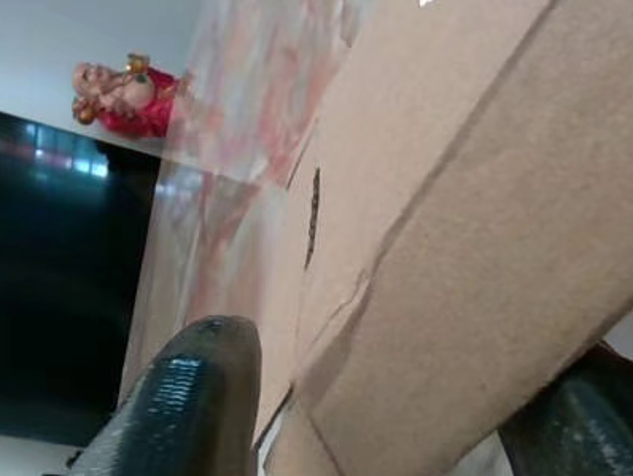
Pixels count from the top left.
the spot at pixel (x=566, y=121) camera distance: 2.6 inches
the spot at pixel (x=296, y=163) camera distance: 9.9 inches
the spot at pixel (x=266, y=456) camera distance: 4.8 inches
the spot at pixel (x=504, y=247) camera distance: 2.8 inches
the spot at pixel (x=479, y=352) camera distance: 2.8 inches
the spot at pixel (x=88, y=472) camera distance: 2.4 inches
